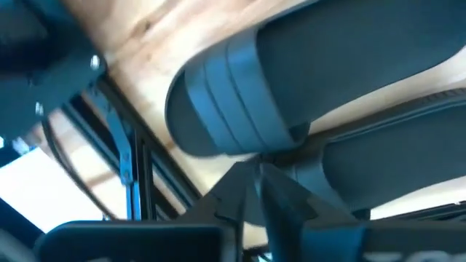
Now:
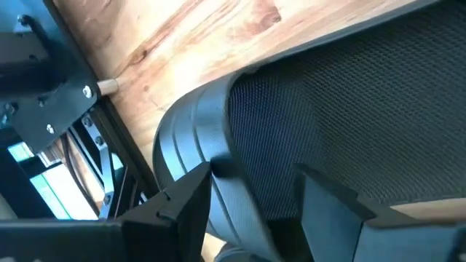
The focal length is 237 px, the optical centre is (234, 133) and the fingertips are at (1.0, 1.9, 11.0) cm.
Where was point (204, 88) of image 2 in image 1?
[225, 44]
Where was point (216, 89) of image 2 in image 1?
[242, 40]
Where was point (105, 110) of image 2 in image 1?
[107, 82]
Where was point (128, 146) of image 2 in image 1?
[132, 112]
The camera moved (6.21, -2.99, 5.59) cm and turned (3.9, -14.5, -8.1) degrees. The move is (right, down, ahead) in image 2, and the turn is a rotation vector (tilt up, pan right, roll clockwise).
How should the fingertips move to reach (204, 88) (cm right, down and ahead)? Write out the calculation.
In image 1: (225, 44)
Lens distortion: small
Without the rotation = (225, 44) rotated by (-3.9, 14.5, 8.1) degrees = (297, 64)
Shift in x = 297 - 204 = 93 px
Pixels from centre = 297 - 234 = 63 px
Depth = (focal length * move right - pixels from centre * move ahead) / shift = (237 * 6.21 - 63 * 5.59) / 93 = (1471.77 - 352.17) / 93 = 1119.6 / 93 = 12.0 cm
Right of the camera = (x - centre x) * depth / focal length = (204 - 234) * 12.0 / 237 = -1.5 cm
Down from the camera = (y - centre y) * depth / focal length = (88 - 133) * 12.0 / 237 = -2.3 cm
From the fingertips = (right, down, depth) - fingertips = (-1.5, -2.3, 12.0) - (1.0, 1.9, 11.0) = (-2.5, -4.2, 1.0) cm
Is that point where the fingertips would close? no
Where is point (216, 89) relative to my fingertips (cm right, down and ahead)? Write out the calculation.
In image 1: (242, 40)
Lens distortion: small
Without the rotation = (242, 40) rotated by (-3.9, 14.5, 8.1) degrees = (315, 61)
Shift in x = 315 - 216 = 99 px
Pixels from centre = 315 - 234 = 81 px
Depth = (focal length * move right - pixels from centre * move ahead) / shift = (237 * 6.21 - 81 * 5.59) / 99 = (1471.77 - 452.79) / 99 = 1018.98 / 99 = 10.3 cm
Right of the camera = (x - centre x) * depth / focal length = (216 - 234) * 10.3 / 237 = -0.8 cm
Down from the camera = (y - centre y) * depth / focal length = (89 - 133) * 10.3 / 237 = -1.9 cm
From the fingertips = (right, down, depth) - fingertips = (-0.8, -1.9, 10.3) - (1.0, 1.9, 11.0) = (-1.8, -3.8, -0.7) cm
Is that point where the fingertips would close? no
